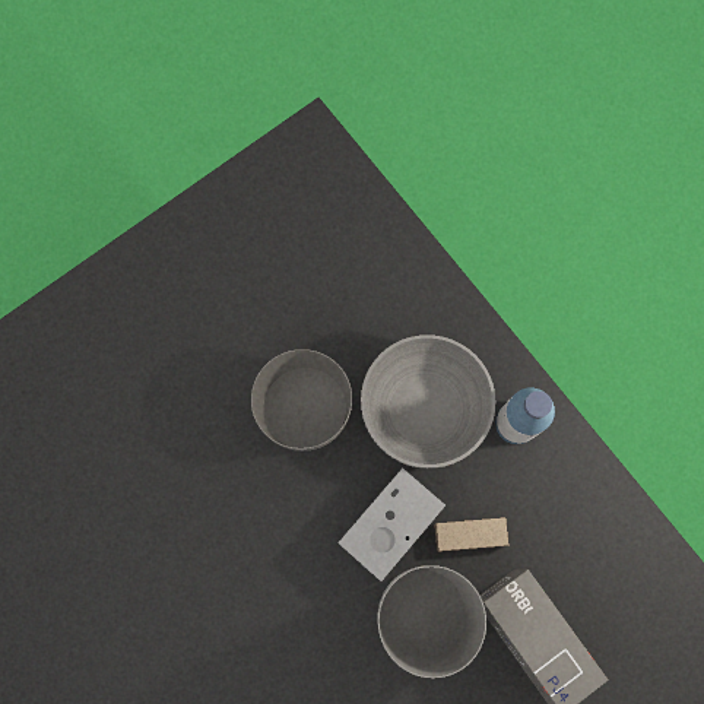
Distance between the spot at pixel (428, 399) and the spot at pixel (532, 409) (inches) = 7
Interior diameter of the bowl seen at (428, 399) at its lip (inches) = 6
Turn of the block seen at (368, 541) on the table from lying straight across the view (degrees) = 49
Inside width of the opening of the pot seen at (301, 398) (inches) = 5
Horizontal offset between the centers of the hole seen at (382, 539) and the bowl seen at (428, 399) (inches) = 7
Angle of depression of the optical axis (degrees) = 77
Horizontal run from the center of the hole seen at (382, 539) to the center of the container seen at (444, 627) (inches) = 4
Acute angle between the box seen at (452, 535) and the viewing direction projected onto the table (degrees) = 87
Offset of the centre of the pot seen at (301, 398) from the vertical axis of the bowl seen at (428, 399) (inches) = 6
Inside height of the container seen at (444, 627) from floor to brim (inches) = 6
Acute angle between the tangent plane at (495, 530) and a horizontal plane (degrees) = 0
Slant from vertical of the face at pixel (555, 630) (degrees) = 90
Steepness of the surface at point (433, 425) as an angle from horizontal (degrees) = 0
